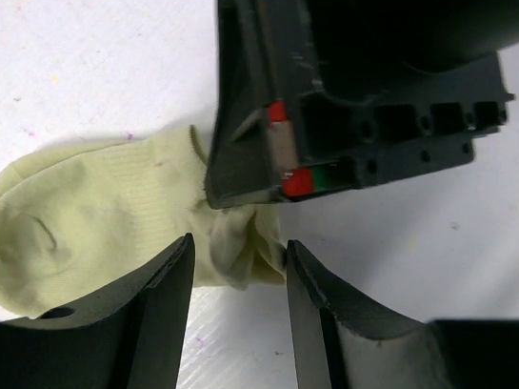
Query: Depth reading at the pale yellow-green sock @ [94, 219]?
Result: 7.0 inches.
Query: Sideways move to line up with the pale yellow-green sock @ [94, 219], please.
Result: 2.8 inches to the left.
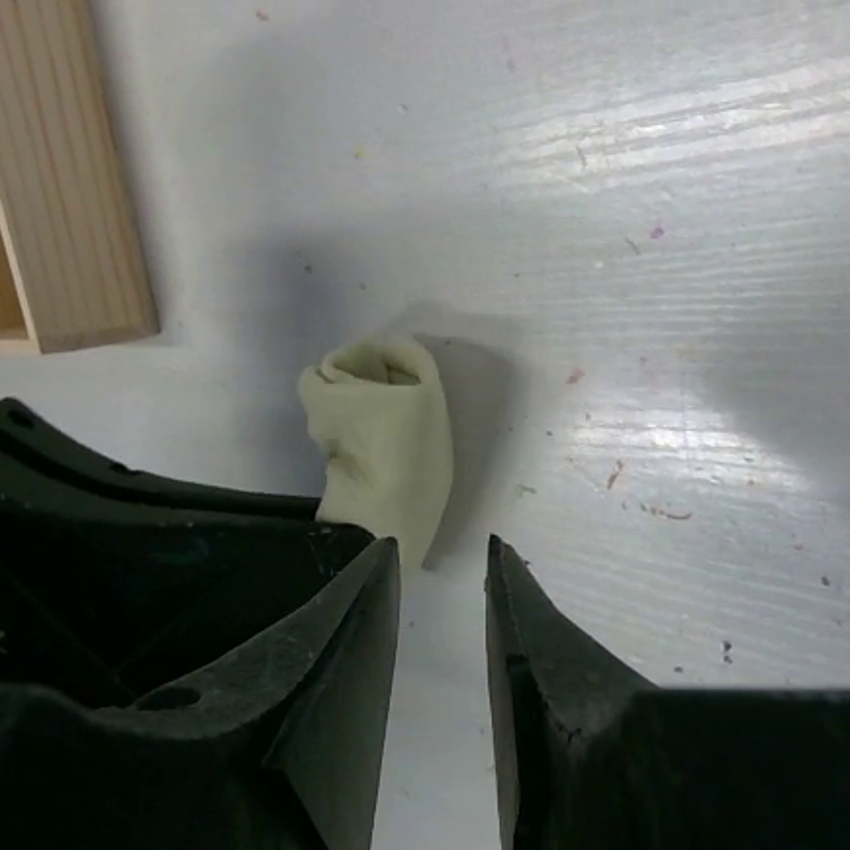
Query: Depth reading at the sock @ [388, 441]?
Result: 8.1 inches.
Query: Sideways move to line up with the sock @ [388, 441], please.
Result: 0.6 inches to the left.
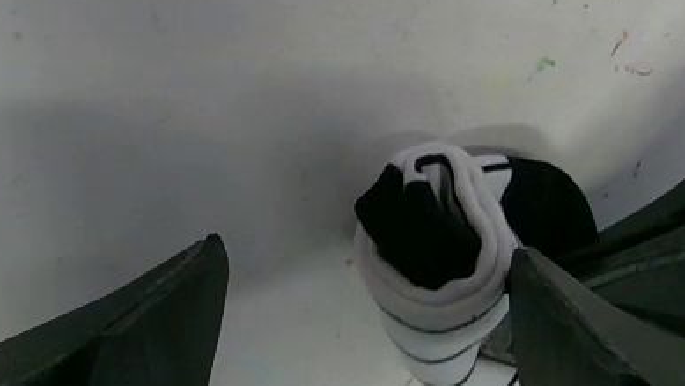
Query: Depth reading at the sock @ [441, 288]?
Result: 6.3 inches.
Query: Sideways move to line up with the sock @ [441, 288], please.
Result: 0.7 inches to the right.
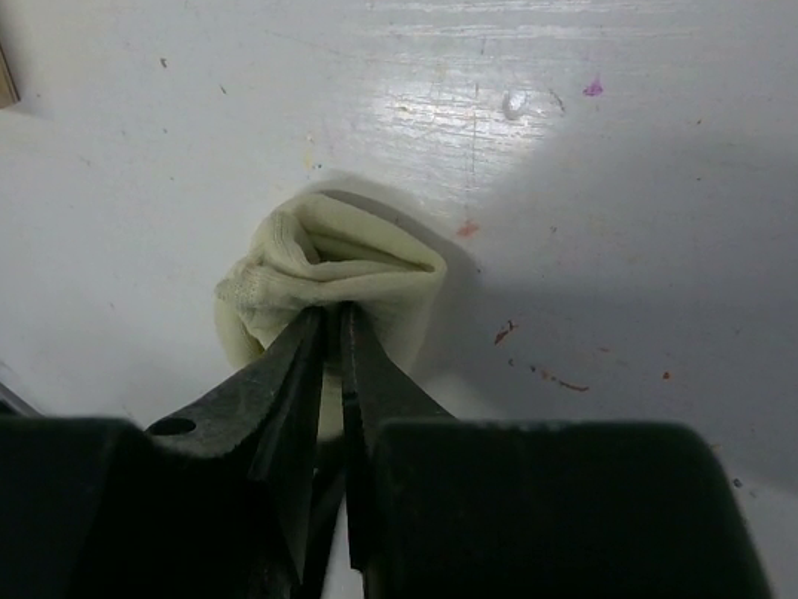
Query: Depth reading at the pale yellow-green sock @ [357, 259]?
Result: 5.9 inches.
